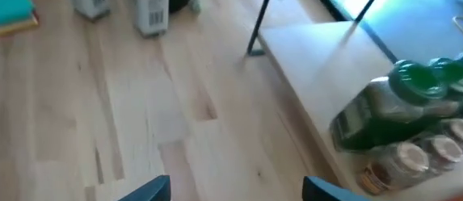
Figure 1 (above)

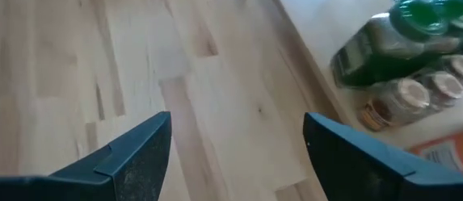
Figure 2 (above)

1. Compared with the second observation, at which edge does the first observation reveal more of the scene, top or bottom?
Top
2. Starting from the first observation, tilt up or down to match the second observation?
Down
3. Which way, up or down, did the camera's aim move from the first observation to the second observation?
Down
